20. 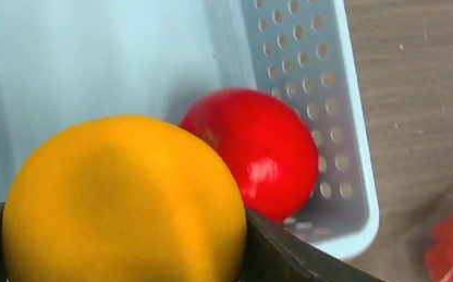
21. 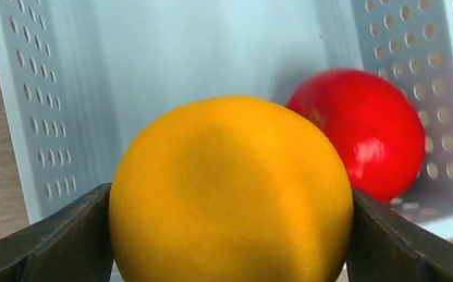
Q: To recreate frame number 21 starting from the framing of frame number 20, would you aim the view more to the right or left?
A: Left
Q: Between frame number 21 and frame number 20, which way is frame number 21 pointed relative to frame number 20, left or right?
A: Left
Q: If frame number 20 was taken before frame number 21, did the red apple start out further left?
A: Yes
